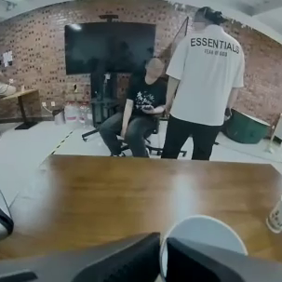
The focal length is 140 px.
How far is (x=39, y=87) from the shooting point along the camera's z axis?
2767 mm

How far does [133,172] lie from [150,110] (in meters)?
1.19

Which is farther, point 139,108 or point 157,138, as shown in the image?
point 157,138

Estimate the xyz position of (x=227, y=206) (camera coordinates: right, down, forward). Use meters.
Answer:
(0.237, 0.179, 0.313)

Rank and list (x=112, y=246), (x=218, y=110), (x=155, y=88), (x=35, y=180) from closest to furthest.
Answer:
(x=112, y=246), (x=35, y=180), (x=218, y=110), (x=155, y=88)

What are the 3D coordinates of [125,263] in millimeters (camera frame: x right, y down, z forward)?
(-12, 75, 68)

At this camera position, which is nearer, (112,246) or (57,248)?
(112,246)

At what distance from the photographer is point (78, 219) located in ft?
0.92

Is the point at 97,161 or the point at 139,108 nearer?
the point at 97,161

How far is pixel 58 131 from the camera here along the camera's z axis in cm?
255.6

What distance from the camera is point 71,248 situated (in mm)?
219

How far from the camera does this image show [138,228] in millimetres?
266

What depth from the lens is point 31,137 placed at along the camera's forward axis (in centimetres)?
232.6

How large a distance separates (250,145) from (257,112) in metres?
1.02

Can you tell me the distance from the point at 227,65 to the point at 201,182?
0.85 metres

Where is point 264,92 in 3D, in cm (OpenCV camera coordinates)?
(287.9, -127.6, 256.6)

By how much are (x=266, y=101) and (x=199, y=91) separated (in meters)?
3.22

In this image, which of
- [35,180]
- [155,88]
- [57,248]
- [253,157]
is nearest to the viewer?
[57,248]

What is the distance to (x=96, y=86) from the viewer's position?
2387mm

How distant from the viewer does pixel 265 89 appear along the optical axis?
2.54 m

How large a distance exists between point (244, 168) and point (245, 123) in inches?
101.78

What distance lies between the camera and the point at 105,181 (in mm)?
396

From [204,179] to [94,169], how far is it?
360 mm
